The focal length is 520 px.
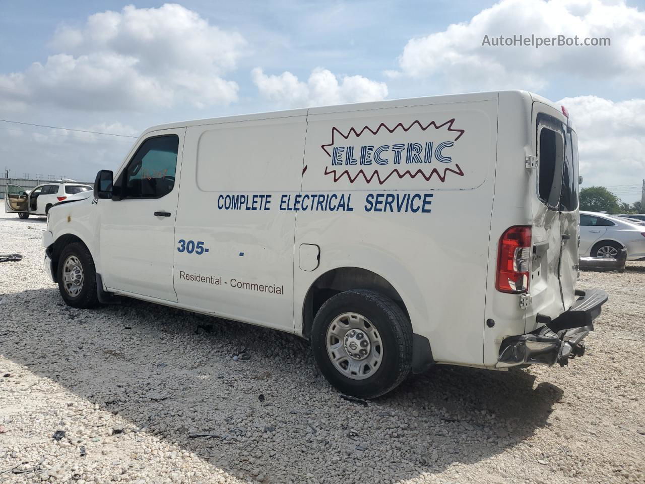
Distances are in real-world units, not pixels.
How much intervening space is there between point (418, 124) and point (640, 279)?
31.2 feet

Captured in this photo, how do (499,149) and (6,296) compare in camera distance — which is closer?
(499,149)

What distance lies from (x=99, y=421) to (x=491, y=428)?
2.83 meters

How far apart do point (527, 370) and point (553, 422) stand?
1069 mm

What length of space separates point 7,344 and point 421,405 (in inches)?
164

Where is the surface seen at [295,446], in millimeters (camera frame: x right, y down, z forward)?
(-184, 1367, 3469)

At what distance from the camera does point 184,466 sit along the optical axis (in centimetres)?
315

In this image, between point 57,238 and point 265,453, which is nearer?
point 265,453

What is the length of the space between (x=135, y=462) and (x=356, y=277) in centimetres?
213

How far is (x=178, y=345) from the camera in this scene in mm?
5453

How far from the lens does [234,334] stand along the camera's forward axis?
5.86 metres

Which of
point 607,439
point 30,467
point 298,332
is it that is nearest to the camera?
point 30,467

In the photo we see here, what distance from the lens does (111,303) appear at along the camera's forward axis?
6.45 m

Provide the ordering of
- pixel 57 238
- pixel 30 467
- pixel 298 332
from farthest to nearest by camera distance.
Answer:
pixel 57 238, pixel 298 332, pixel 30 467

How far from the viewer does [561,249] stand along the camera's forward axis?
4.24 metres

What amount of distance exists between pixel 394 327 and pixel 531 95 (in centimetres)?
194

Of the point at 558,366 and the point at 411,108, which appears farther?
the point at 558,366

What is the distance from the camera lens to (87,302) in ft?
21.2

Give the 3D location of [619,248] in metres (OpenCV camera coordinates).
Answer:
(7.38, 0.17, 12.91)

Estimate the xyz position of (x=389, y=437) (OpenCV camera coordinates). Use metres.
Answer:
(0.47, 1.37, 3.62)

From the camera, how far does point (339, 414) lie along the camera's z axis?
3945mm

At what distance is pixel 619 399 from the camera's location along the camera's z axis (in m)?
4.39

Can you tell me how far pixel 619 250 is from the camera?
12.7 meters
